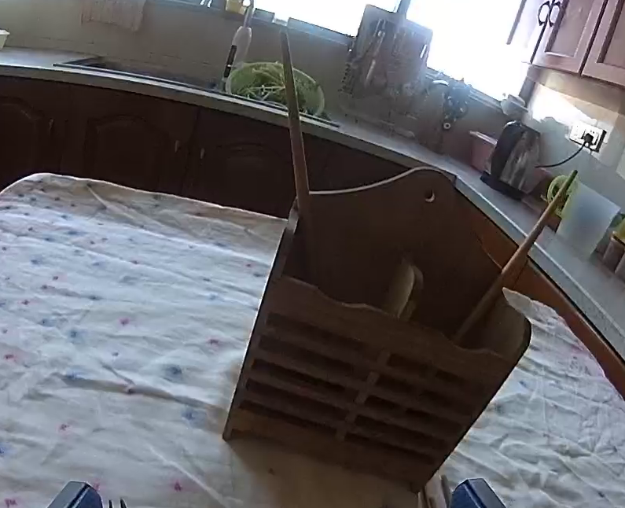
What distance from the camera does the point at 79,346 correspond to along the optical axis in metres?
0.309

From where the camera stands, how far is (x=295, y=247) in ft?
0.958

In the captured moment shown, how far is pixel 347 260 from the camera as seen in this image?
298mm

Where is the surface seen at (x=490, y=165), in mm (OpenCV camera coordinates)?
(538, -285, 1396)

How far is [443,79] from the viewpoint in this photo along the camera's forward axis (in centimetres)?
162.6

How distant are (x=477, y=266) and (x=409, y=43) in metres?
1.463

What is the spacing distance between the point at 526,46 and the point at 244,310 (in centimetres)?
167.7

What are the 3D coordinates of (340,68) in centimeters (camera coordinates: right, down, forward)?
(11.0, -67.8, 168.0)

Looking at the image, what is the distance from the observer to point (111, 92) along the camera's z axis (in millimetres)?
1138

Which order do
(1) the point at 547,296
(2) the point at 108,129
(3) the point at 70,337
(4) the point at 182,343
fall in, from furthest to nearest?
(2) the point at 108,129, (1) the point at 547,296, (4) the point at 182,343, (3) the point at 70,337

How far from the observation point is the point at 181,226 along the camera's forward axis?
0.525 meters

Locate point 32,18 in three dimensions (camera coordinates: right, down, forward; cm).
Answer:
(-99.2, -94.5, 144.9)

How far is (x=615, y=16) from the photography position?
111.7cm

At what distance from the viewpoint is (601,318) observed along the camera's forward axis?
701mm

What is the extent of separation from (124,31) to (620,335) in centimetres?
171.5

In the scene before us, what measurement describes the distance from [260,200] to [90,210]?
83.8 cm

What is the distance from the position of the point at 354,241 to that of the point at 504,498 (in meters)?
0.224

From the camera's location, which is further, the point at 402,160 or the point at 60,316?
the point at 402,160

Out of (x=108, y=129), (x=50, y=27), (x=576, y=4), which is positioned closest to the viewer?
(x=108, y=129)

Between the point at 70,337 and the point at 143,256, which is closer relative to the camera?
the point at 70,337

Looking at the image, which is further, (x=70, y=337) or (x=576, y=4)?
(x=576, y=4)

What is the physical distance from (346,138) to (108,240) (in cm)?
91.6

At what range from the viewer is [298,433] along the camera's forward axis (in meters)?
0.281
